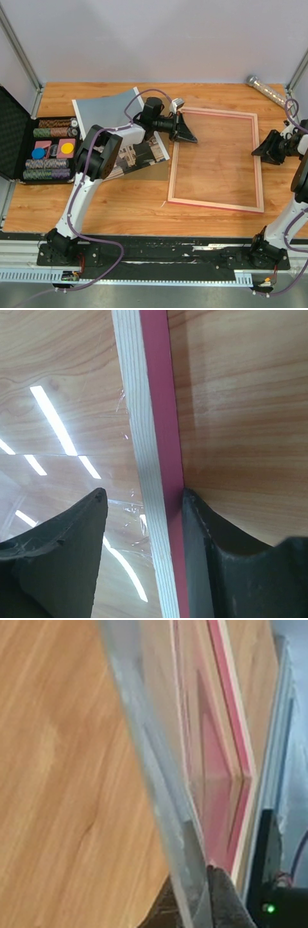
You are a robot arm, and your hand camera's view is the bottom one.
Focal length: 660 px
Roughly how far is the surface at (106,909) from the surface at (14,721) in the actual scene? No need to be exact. 10 centimetres.
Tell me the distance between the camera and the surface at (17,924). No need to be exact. 22 centimetres.
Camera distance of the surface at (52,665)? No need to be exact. 24 centimetres.
